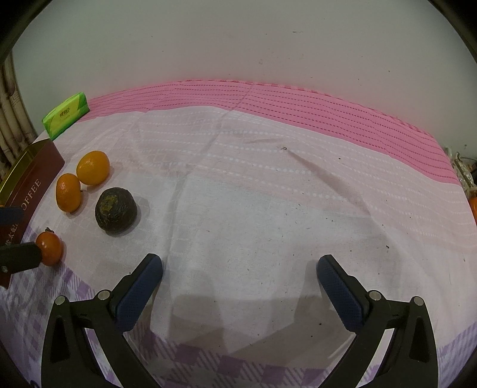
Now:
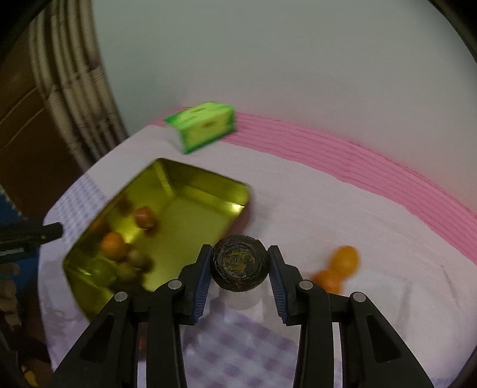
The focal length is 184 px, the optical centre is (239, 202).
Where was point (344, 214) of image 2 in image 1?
[129, 134]
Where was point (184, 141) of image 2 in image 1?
[48, 132]
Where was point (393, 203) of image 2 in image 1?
[199, 107]
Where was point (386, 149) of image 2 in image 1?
[221, 71]
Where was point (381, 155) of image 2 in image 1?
[217, 79]
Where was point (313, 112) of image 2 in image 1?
[147, 70]
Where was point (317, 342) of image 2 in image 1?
on the gripper
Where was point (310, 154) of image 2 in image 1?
[131, 103]
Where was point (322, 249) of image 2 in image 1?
hidden
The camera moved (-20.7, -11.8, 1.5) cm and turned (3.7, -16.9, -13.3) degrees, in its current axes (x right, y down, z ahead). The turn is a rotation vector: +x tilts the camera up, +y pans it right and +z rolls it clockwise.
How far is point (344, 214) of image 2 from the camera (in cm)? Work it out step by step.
Same point in image 1: (129, 134)
Lens distortion: too large to triangulate
Depth ~ 22.8 cm
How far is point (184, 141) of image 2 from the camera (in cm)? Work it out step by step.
Same point in image 1: (48, 132)
Lens distortion: too large to triangulate
Depth ~ 33.4 cm
